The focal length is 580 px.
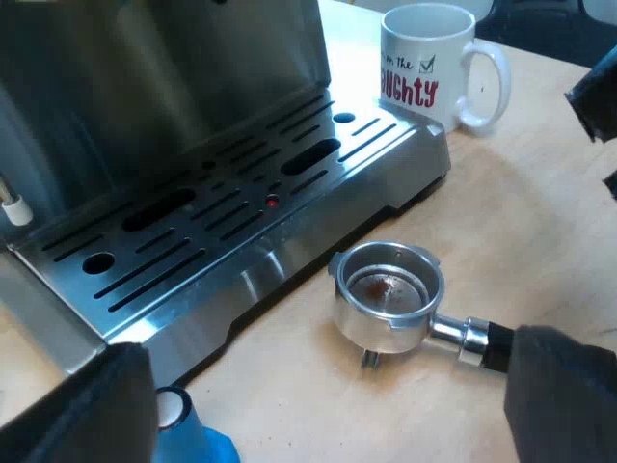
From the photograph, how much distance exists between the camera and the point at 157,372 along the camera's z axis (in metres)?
0.32

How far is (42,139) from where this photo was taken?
1.182 feet

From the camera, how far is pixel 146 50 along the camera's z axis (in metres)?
0.39

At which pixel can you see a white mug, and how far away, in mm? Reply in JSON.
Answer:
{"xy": [424, 63], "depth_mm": 494}

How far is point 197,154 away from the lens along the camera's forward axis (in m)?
0.44

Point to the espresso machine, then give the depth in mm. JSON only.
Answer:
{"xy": [145, 87], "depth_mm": 396}

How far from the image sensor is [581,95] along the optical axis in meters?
0.20

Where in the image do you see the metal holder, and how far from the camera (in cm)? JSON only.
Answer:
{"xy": [386, 289], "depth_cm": 34.1}

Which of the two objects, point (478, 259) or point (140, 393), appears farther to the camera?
point (478, 259)

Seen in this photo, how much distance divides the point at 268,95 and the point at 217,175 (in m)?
0.10

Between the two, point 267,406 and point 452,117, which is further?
point 452,117

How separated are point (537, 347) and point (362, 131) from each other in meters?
0.36

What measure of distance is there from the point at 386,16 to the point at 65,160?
1.000 feet

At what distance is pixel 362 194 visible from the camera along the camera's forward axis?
0.41m

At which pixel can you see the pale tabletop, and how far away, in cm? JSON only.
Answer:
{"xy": [540, 223], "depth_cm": 44.5}

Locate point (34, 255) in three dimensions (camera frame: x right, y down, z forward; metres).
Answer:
(-0.175, 0.006, 0.365)

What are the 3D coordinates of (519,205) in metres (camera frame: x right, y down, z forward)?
(0.159, -0.032, 0.461)

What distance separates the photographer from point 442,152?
1.509ft

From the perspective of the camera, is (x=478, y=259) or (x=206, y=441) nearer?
(x=206, y=441)

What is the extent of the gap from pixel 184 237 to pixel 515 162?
0.30m

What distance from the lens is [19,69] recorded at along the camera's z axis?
0.33 metres

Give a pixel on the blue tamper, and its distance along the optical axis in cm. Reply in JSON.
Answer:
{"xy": [188, 429], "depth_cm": 26.1}
